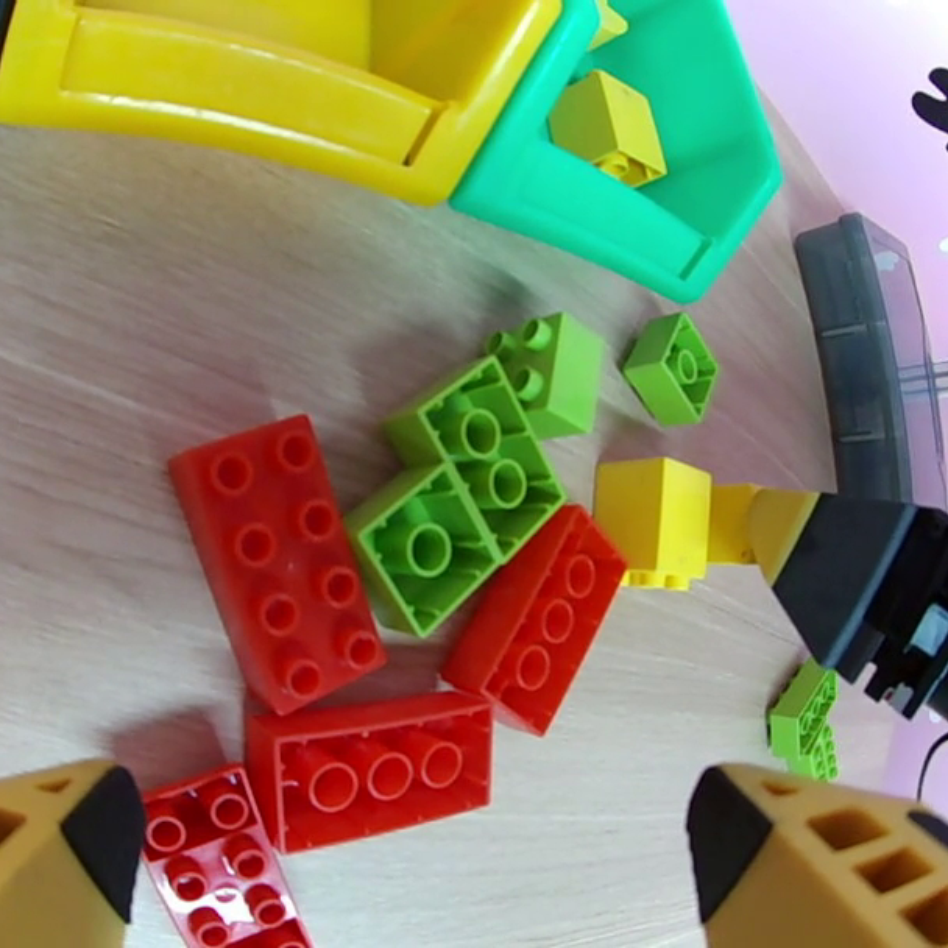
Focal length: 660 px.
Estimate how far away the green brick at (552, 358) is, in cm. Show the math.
True size: about 3.6 cm
Edges: (530, 321), (593, 427)
Size in pixels = sqrt((593 - 530)^2 + (427 - 321)^2) = 123 px
Distance = focal length * true size / size in pixels = 660 * 3.6 / 123 = 19.3 cm
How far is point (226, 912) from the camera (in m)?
0.128
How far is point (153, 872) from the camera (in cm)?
12.0
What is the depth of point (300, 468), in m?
0.144
